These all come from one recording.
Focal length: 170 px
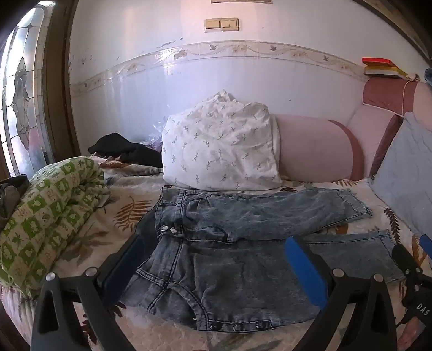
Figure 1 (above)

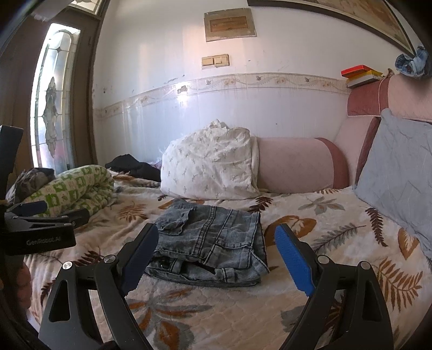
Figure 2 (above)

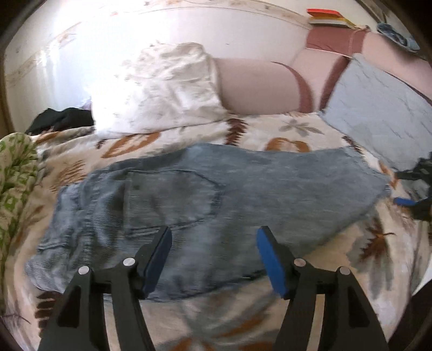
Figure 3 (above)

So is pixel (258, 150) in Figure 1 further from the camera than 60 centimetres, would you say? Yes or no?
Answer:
no
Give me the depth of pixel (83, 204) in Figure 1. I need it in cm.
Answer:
36.1 centimetres
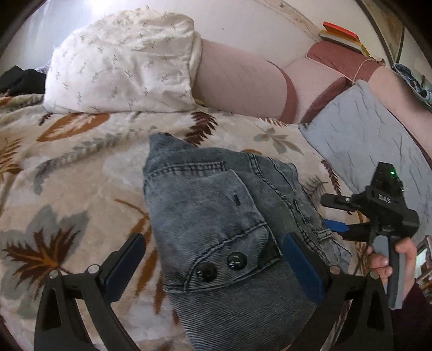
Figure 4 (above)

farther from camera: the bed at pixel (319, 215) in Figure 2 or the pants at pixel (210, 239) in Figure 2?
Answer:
the bed
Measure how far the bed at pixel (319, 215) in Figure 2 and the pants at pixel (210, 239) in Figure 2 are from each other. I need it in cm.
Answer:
33.3 centimetres
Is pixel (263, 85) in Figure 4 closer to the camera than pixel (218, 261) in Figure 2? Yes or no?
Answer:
no
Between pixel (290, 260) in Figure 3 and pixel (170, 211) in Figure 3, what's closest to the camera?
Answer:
pixel (290, 260) in Figure 3
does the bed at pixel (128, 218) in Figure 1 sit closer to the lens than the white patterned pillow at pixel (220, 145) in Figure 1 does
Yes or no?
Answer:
yes
